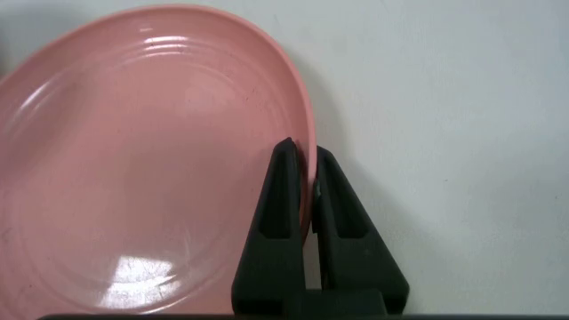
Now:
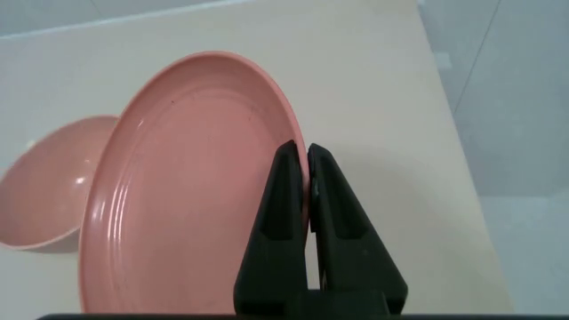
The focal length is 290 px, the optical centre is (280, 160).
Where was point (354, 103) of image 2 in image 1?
out of view
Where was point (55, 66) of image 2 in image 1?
out of view
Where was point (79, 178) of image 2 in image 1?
out of view
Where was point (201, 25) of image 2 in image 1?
out of view
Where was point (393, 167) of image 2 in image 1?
[447, 64]
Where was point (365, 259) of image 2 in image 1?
on the gripper
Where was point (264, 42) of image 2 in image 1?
out of view
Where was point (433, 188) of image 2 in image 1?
[532, 111]
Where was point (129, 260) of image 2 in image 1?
out of view
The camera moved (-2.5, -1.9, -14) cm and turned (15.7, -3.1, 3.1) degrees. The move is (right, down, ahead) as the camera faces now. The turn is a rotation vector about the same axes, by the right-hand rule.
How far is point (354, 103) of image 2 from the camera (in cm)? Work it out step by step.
Same point in image 1: out of view, so can't triangulate
Depth by eye ≈ 33.6 cm
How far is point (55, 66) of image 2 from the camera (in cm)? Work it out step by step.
Same point in image 1: out of view, so can't triangulate
Depth by eye ≈ 56.8 cm
